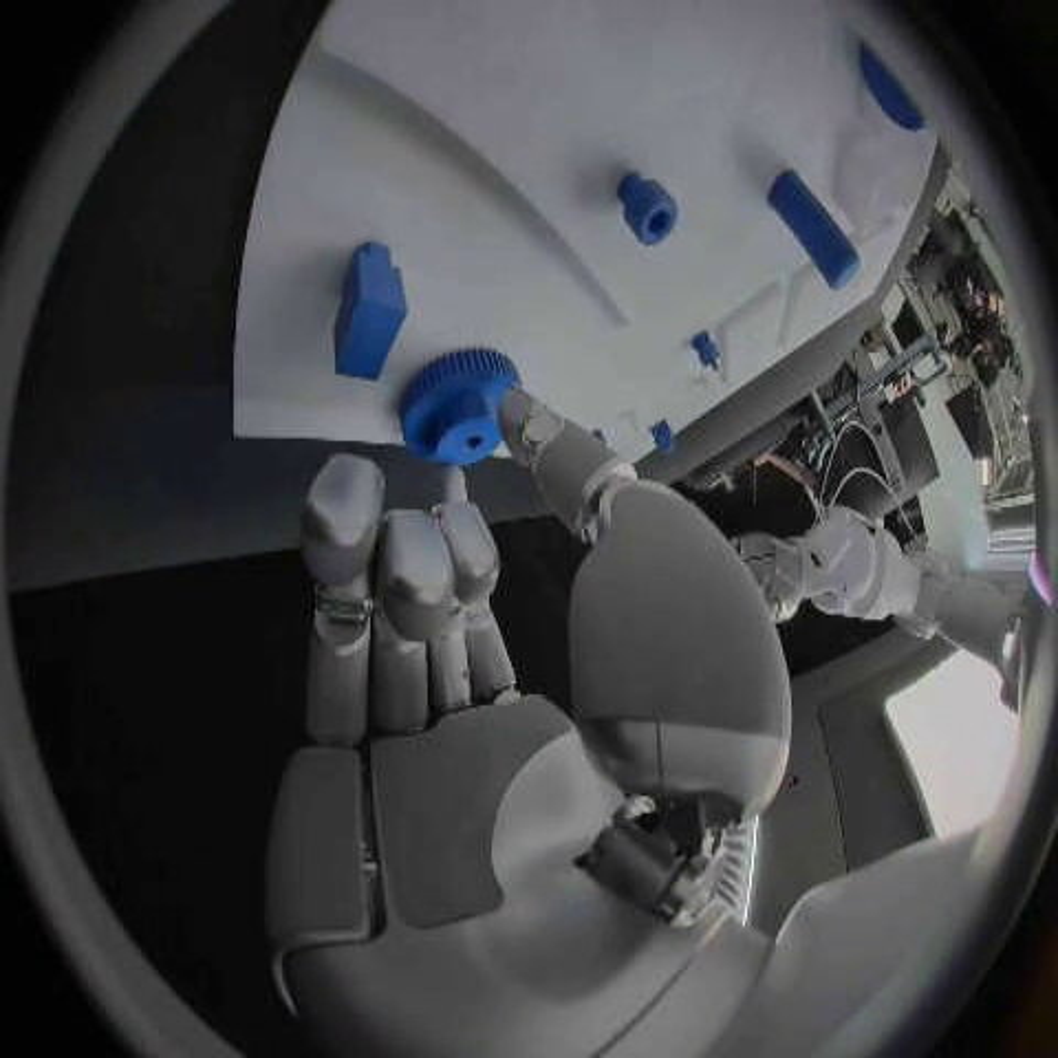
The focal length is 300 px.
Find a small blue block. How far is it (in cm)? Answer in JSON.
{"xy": [366, 311], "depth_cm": 5.6}
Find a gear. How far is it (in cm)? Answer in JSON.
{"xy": [459, 408], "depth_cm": 11.8}
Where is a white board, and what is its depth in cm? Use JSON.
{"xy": [662, 351], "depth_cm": 16.5}
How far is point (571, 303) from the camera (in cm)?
11.1
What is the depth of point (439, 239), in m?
0.07
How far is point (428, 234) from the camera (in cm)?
6.7
